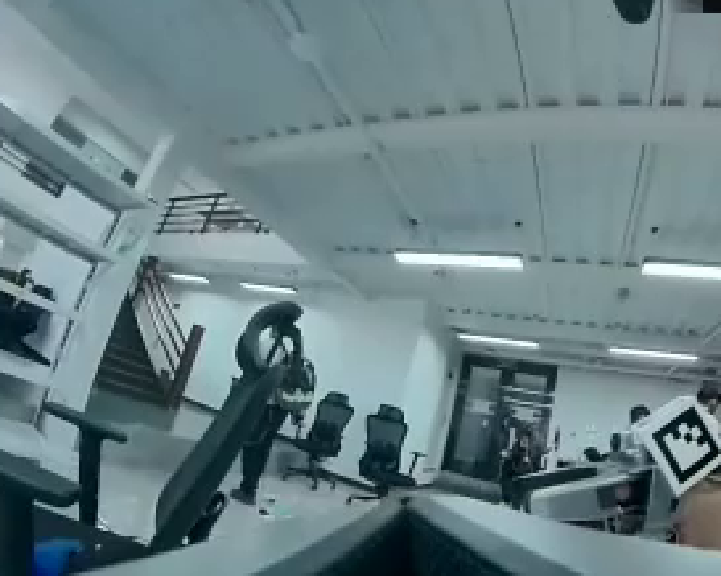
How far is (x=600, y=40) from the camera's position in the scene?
5.361 feet

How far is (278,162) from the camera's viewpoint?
325.5 cm

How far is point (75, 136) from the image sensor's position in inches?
291.24

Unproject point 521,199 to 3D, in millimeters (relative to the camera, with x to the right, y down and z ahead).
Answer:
(1324, -743, 3112)

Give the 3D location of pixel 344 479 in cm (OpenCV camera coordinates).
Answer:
(-22.2, 240.2, 471.6)

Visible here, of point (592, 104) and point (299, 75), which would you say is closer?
point (592, 104)

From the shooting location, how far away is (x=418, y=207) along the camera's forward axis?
144.94 inches

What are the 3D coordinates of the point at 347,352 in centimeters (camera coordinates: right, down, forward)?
(-17.4, 83.2, 509.3)

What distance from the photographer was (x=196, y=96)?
2.948m

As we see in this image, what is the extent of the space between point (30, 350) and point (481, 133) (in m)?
6.385

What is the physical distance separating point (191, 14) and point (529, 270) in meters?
3.791

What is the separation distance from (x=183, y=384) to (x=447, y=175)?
14.724 ft

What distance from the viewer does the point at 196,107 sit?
3077 mm

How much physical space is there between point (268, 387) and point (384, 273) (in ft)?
13.973

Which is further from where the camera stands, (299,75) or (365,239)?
(365,239)

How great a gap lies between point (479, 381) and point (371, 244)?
243.7 cm

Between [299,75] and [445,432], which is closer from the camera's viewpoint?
[299,75]

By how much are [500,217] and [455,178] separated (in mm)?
659

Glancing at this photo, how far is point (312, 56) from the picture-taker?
197.5 centimetres

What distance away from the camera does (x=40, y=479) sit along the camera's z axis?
1.565ft

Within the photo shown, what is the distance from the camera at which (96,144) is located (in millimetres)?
7740

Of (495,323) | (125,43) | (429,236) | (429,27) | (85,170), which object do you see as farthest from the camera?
(495,323)

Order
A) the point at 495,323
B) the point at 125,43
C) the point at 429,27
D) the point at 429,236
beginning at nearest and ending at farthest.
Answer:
the point at 429,27
the point at 125,43
the point at 429,236
the point at 495,323
